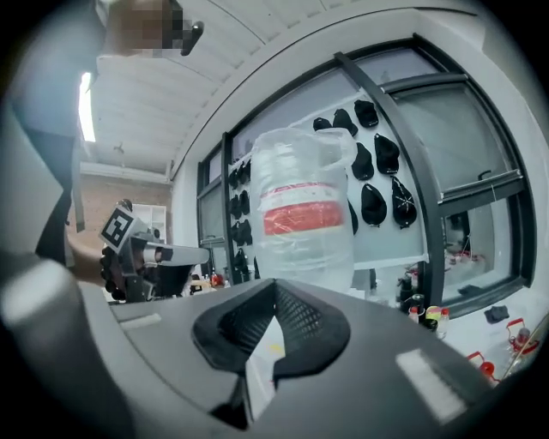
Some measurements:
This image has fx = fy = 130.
depth to the spot at column 273, row 178 (meters) = 0.28
distance camera to the spot at column 352, row 178 (meters) = 0.74
range to the spot at column 246, row 133 (meters) = 1.49
the spot at column 361, row 124 camera distance (meters) = 0.68
farther item, the spot at column 238, row 127 vs the spot at column 208, row 194 = spot at column 208, row 194
